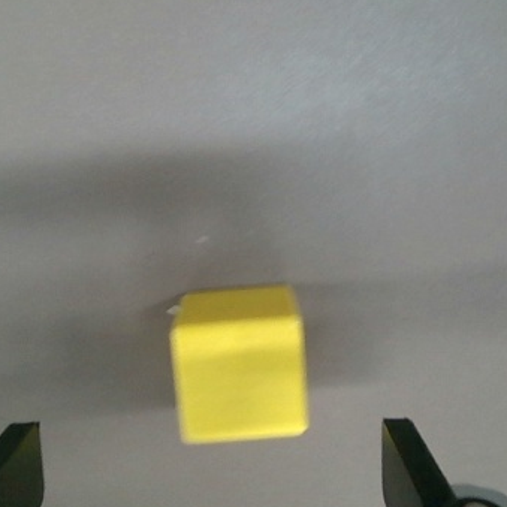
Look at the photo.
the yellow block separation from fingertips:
73 mm
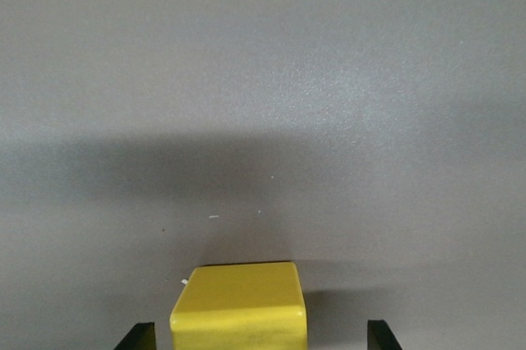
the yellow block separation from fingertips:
26 mm
